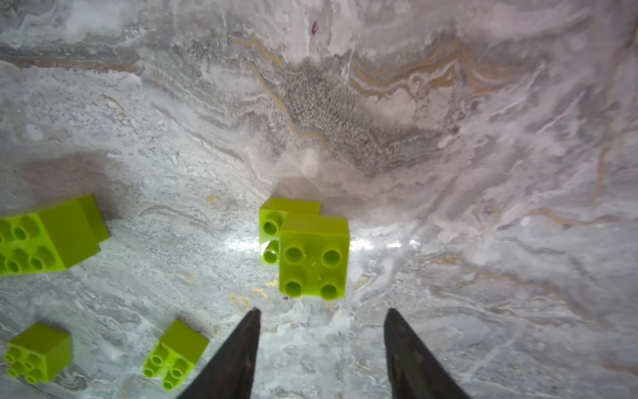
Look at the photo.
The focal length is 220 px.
1. You're looking through the wrist camera. How would you move to aim straight at the long lime-green lego brick at (178, 349)? Report lengths in millimeters.
left: 102 millimeters; down: 77 millimeters
2. If the end effector travels 24 millimeters straight along where it's pointed, does it stop short of the long lime-green lego brick at (178, 349)? Answer yes or no.
yes
